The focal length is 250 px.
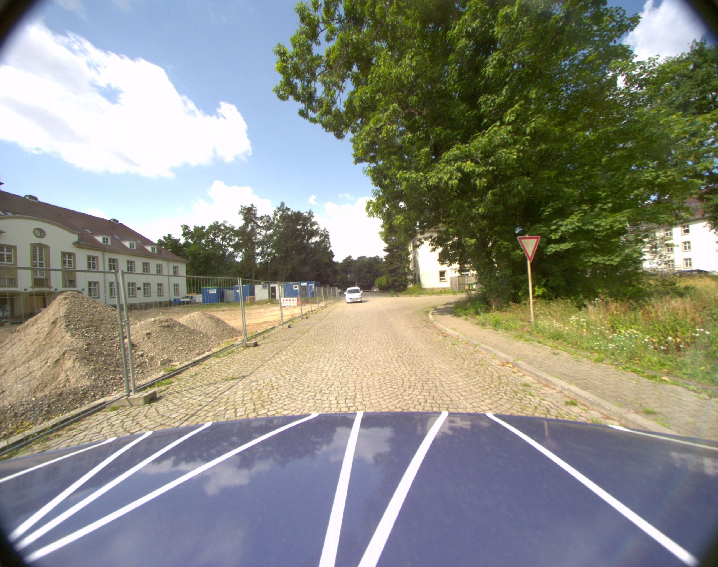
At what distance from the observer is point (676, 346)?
445 centimetres

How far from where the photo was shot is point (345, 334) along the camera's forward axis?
905 cm

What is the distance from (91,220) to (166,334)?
179 feet

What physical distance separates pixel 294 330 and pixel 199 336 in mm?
3473

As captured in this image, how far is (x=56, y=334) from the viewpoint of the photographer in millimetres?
5978

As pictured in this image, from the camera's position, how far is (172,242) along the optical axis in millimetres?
71668

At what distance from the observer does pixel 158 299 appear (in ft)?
156

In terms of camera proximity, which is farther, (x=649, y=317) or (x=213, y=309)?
(x=213, y=309)

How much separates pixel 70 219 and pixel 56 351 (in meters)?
51.5

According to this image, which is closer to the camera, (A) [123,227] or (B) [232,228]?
(A) [123,227]

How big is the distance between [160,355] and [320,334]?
4.69 metres

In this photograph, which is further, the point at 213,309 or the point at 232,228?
the point at 232,228

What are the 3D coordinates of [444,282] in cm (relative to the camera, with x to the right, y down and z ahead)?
(1609, -77, 4812)

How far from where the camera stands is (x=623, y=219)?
7.30 meters

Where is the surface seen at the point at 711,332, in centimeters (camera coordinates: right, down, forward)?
(566, 74, 407)

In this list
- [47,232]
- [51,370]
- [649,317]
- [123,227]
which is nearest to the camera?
[51,370]

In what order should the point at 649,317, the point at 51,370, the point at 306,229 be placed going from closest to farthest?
the point at 51,370 < the point at 649,317 < the point at 306,229

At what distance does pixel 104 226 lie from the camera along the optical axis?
144ft

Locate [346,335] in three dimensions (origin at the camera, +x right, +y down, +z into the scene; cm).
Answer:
(-47, 171, 874)

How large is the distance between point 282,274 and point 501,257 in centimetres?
5494

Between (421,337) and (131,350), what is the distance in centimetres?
817

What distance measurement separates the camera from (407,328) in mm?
10203

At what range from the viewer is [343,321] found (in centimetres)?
1297
